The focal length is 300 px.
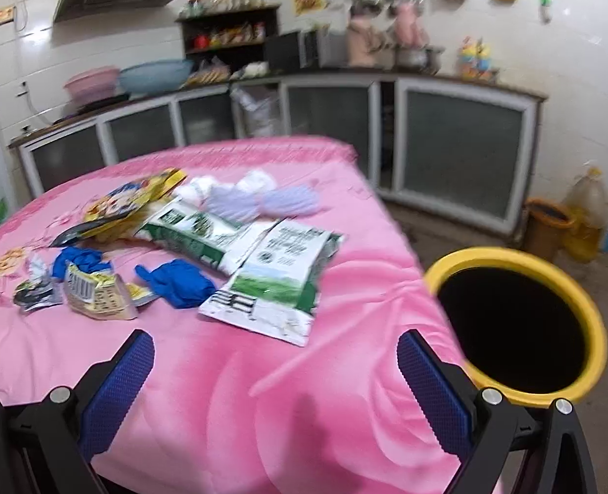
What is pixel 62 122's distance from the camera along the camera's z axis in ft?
3.492

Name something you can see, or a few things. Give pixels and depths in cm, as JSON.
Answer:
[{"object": "crumpled blue rubber glove", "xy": [179, 283], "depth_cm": 24.0}, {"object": "barcode", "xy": [83, 287], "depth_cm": 21.3}, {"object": "white-and-green printed plastic pouch", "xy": [272, 280], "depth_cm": 24.0}]

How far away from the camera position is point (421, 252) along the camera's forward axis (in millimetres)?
1252

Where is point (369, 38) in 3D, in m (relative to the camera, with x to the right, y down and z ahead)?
(0.403, -1.178, 1.387)

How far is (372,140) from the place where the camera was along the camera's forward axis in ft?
4.492

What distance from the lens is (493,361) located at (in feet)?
1.294

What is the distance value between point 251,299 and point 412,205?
4.297 ft

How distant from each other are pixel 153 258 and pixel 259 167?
336mm

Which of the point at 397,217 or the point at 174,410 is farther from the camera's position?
the point at 397,217

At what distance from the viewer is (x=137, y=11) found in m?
1.440

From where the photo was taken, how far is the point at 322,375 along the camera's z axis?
0.186m

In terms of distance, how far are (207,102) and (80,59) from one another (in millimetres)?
1016

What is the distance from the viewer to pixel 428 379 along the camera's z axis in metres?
0.086

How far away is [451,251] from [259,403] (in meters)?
1.285

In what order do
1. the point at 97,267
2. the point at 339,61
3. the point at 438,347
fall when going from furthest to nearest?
the point at 339,61 > the point at 97,267 > the point at 438,347

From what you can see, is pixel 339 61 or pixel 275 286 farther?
pixel 339 61

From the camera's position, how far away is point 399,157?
130.1 cm

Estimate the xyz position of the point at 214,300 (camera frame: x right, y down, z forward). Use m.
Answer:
(-0.071, 0.043, 0.230)
